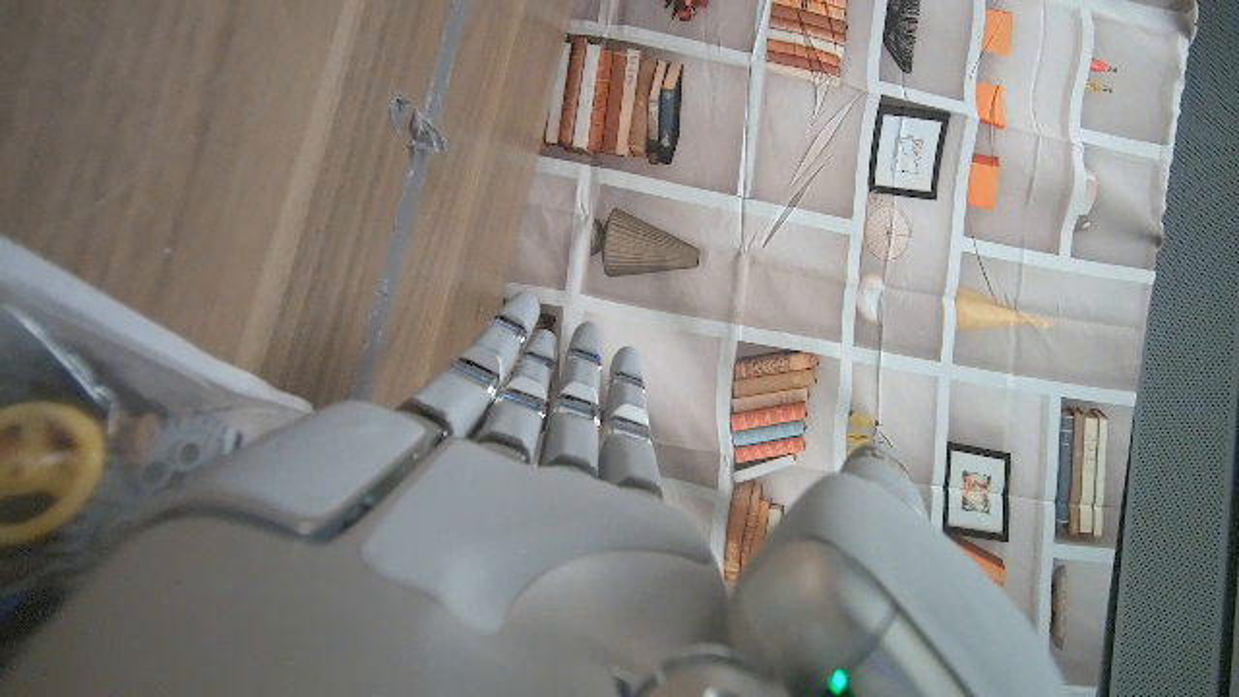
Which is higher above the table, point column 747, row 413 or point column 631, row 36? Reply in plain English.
Of point column 747, row 413 and point column 631, row 36, point column 747, row 413 is higher.

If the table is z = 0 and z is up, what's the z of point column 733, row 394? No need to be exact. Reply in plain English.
Point column 733, row 394 is 30 centimetres above the table.

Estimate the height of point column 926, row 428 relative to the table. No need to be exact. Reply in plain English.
Relative to the table, the height of point column 926, row 428 is 56 centimetres.

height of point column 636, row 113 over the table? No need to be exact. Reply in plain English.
Measured up from the table, point column 636, row 113 is at 10 centimetres.

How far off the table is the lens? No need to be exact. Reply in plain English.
The lens's height over the table is 12 centimetres.

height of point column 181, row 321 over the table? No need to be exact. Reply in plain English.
Measured up from the table, point column 181, row 321 is at 0 centimetres.

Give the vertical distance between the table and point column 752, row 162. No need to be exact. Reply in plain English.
Relative to the table, the height of point column 752, row 162 is 26 centimetres.

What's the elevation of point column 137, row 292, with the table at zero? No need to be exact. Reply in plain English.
Point column 137, row 292 is 0 centimetres above the table.

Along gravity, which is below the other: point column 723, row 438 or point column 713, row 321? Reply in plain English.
The one that's lower is point column 713, row 321.

